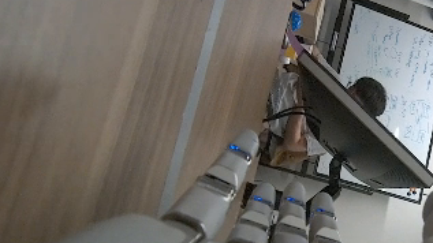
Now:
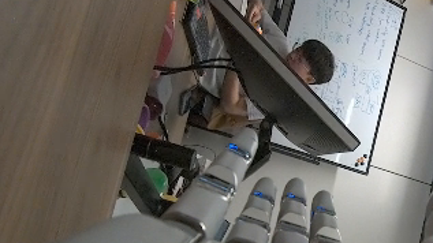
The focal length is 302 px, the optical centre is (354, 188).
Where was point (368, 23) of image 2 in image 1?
[416, 56]
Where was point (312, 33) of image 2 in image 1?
[363, 70]
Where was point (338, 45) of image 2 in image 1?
[387, 79]
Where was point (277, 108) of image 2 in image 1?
[350, 148]
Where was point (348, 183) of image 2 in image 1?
[400, 212]
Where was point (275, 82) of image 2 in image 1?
[353, 126]
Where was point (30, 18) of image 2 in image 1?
[211, 103]
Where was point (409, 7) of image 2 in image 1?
out of view
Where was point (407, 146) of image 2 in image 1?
out of view
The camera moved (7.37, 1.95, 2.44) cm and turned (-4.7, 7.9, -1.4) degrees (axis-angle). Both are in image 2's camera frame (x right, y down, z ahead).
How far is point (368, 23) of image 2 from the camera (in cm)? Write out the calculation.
Match in image 1: (416, 56)
Lens distortion: small, but non-square pixels can throw off triangulation
Depth by eye ≈ 215.8 cm
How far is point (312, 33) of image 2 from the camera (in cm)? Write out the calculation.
Match in image 1: (363, 70)
Lens distortion: small, but non-square pixels can throw off triangulation
Depth by eye ≈ 204.1 cm
